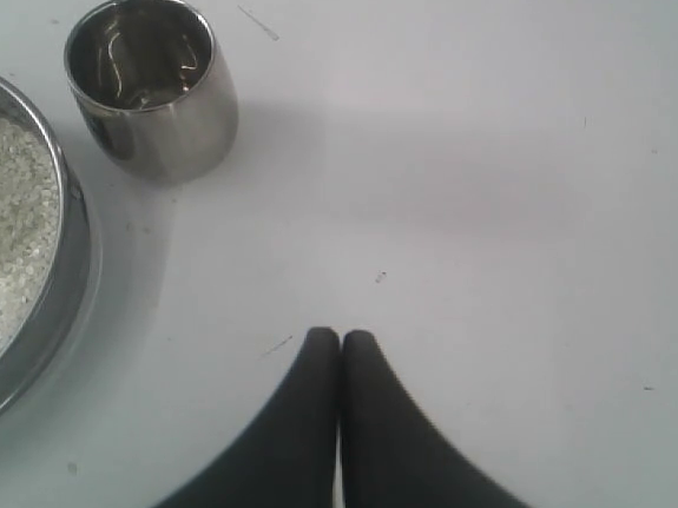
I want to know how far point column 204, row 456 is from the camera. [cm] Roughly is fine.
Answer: 29 cm or so.
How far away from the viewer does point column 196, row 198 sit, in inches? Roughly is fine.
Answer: Depth: 14 in.
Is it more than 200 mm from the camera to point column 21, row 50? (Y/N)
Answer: Y.
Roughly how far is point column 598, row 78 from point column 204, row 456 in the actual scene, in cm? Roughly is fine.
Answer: ~33 cm
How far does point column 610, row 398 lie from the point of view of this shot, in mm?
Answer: 298 mm.
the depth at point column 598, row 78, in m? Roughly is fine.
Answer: Its depth is about 0.38 m.
